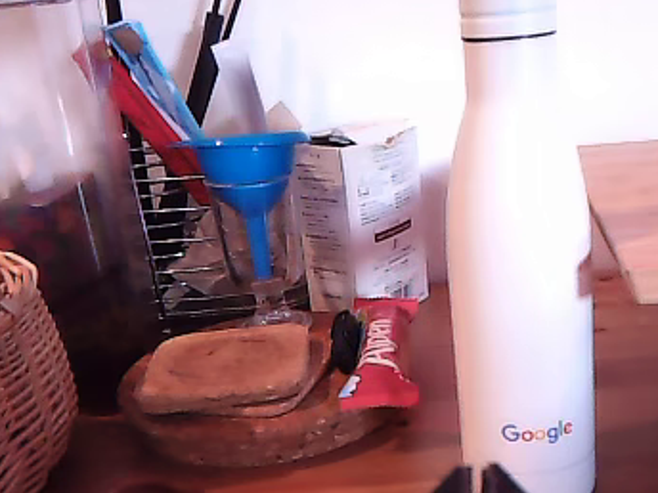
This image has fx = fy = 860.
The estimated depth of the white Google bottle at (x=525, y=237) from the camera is 36.0cm.
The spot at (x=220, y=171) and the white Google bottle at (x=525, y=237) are 31.4cm apart.
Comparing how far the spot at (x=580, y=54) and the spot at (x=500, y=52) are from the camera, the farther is the spot at (x=580, y=54).
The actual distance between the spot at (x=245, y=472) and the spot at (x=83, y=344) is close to 18.2cm.
